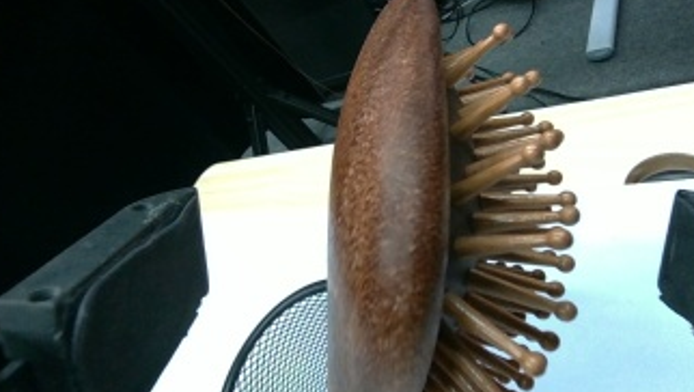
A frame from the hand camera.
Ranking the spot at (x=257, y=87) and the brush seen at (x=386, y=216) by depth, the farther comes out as the spot at (x=257, y=87).
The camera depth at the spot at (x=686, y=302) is eight centimetres.
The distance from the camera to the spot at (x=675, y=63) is one hundred four centimetres.
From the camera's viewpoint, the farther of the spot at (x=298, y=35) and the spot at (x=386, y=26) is the spot at (x=298, y=35).
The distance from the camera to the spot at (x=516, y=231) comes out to seven centimetres.
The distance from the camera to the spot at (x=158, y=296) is eight centimetres.
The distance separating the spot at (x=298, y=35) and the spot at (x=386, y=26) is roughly one hundred fifty centimetres.
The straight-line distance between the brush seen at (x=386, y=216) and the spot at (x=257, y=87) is one hundred fifty-three centimetres.
